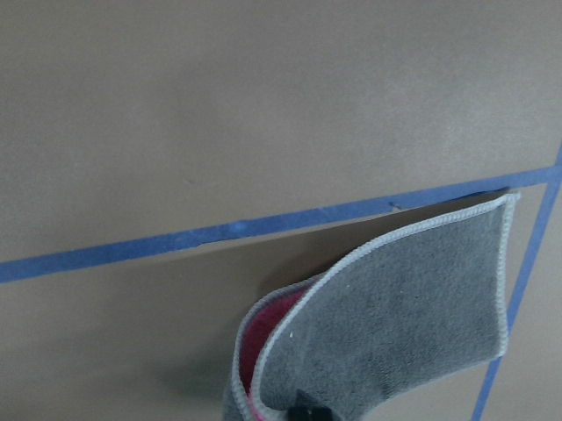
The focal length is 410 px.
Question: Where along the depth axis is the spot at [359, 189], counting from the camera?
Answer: approximately 19.9 cm

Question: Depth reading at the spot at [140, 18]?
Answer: approximately 14.2 cm

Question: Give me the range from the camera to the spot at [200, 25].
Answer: approximately 14.8 cm

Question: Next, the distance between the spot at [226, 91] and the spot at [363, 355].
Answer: approximately 16.5 cm

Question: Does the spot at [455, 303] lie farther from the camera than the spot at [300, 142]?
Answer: yes

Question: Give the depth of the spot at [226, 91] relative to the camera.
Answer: approximately 16.1 cm

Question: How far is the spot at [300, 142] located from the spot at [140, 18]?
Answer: approximately 7.8 cm

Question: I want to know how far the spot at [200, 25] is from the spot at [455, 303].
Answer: approximately 20.6 cm

